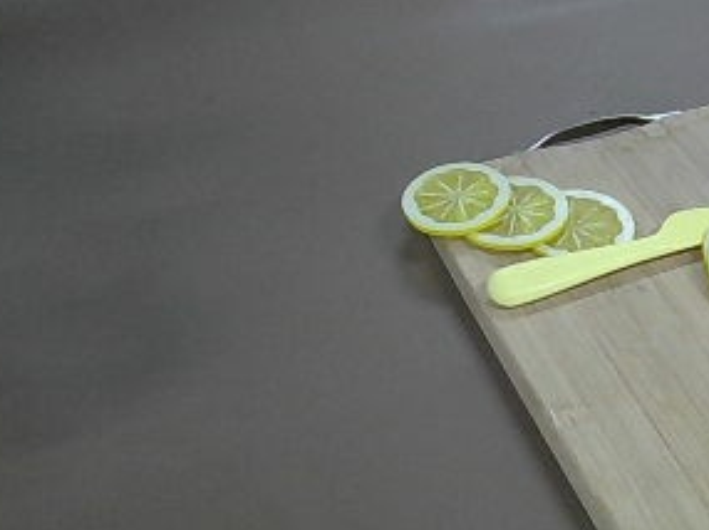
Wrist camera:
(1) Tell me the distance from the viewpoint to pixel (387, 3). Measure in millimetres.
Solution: approx. 804 millimetres
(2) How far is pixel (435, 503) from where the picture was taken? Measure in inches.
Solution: approx. 19.3 inches
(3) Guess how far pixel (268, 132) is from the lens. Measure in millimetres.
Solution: approx. 699 millimetres
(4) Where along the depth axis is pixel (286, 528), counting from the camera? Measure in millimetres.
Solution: approx. 488 millimetres
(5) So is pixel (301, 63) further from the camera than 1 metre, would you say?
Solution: no
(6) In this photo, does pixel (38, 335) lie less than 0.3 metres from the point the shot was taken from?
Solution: no
